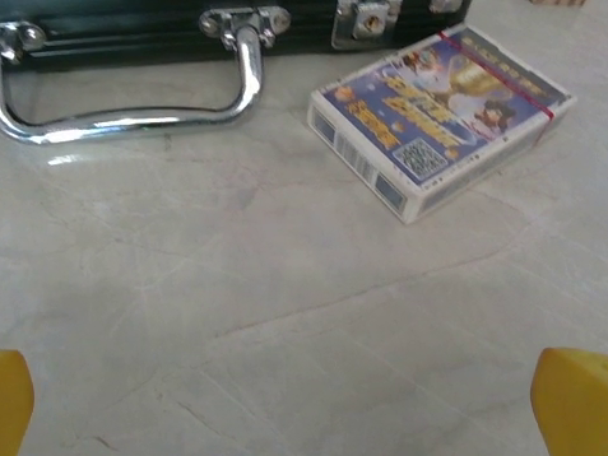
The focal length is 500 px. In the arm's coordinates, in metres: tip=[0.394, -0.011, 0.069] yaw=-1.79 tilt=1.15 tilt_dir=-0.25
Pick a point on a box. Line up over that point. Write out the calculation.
Box: at (440, 112)
Spot straight below the gripper: (267, 446)
Gap right in the picture ≈ 0.063 m
Gap up in the picture ≈ 0.108 m
Picture right, in the arm's axes = (cos(yaw), sin(yaw)) = (cos(-1.79), sin(-1.79)) = (-0.217, -0.976)
Picture up, in the arm's axes = (-sin(yaw), cos(yaw)) = (0.976, -0.217)
Move = gap right * picture right + gap up * picture up = 0.063 * (-0.217, -0.976) + 0.108 * (0.976, -0.217) = (0.092, -0.085) m
Goal = tip + move = (0.394, -0.011) + (0.092, -0.085) = (0.486, -0.096) m
Distance to move = sqrt(0.092^2 + (-0.085)^2) = 0.125 m
Already lined up (within 0.02 m)? 0.125 >= 0.02, so no
